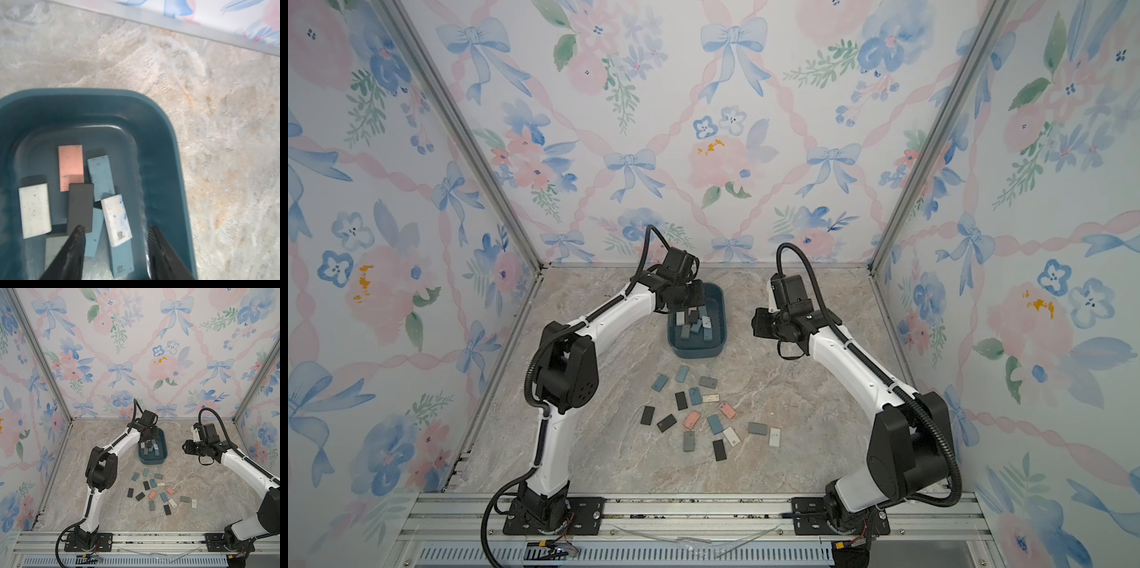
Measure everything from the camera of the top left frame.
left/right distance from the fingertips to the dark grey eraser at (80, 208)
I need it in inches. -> left: 1.5 in
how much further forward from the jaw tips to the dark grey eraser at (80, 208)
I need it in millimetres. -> approximately 48 mm
